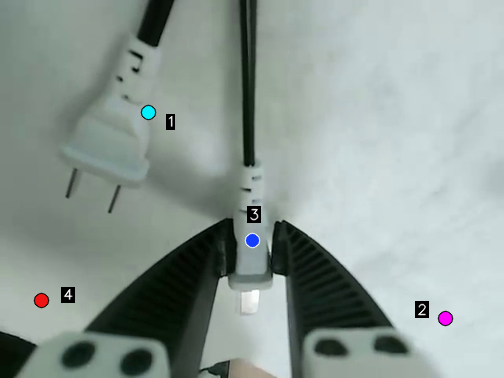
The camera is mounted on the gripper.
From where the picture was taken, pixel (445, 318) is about 14.8 cm away.
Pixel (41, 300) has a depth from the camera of 14.9 cm.
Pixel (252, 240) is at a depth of 11.7 cm.
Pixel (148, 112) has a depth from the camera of 10.0 cm.
